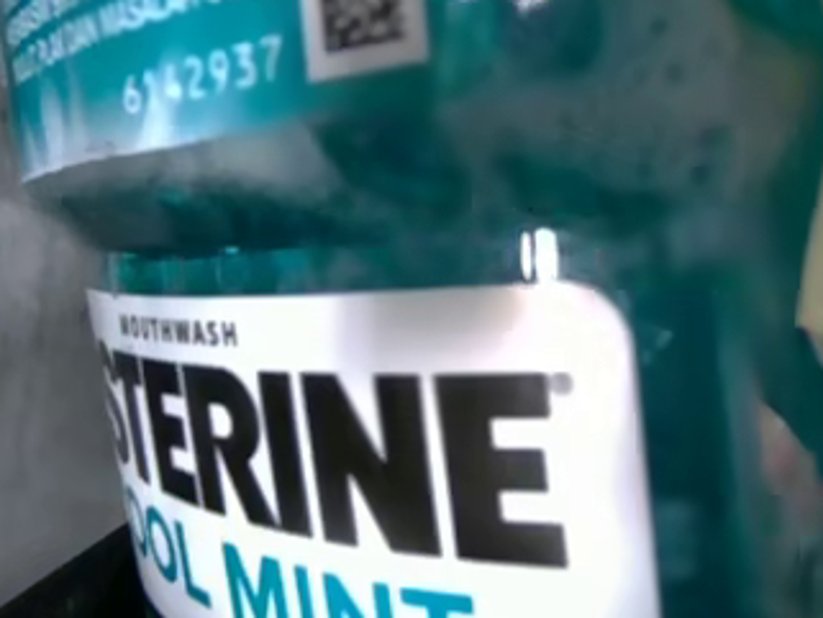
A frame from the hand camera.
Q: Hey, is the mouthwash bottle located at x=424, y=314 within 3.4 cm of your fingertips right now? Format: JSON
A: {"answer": false}
